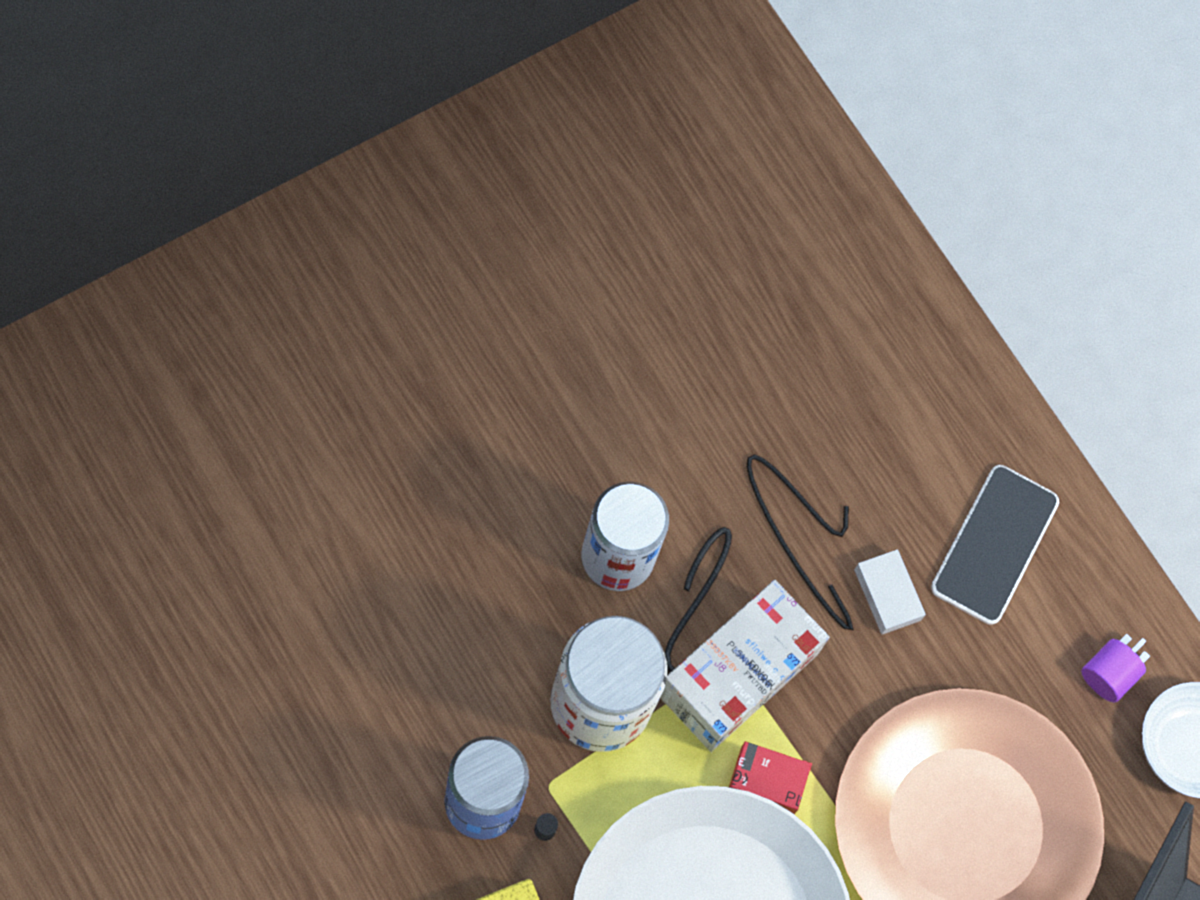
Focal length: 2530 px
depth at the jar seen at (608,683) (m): 2.08
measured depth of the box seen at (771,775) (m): 2.19
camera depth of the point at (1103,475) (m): 2.99
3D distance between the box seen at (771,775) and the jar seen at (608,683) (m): 0.20
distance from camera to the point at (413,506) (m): 2.27
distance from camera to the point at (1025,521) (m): 2.31
